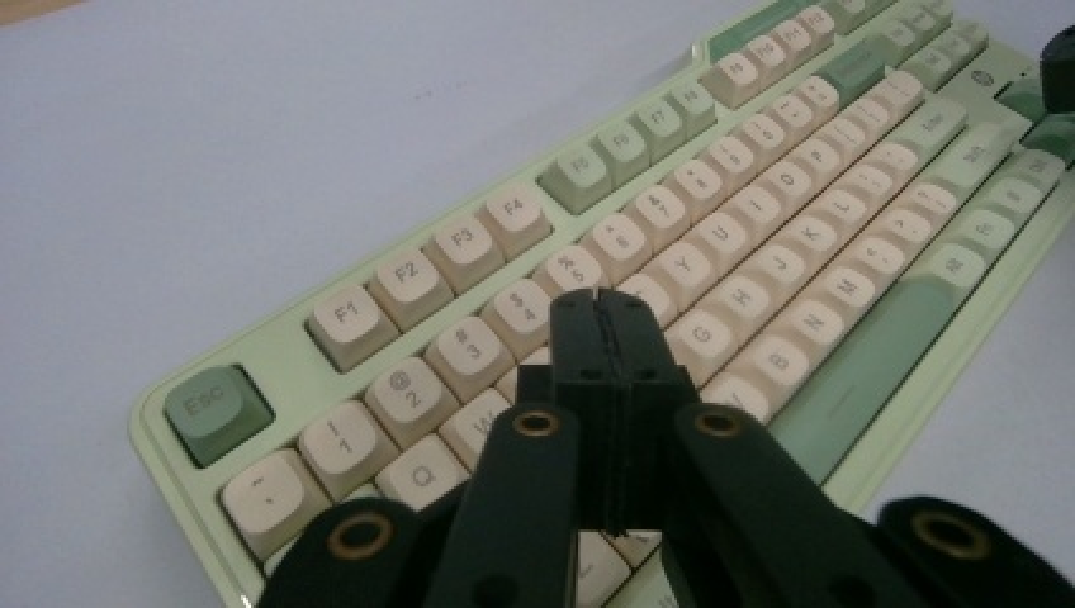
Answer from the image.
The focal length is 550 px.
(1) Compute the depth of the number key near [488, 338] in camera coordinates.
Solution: Approximately 145 mm.
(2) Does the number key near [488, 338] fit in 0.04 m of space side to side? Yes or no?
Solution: Yes
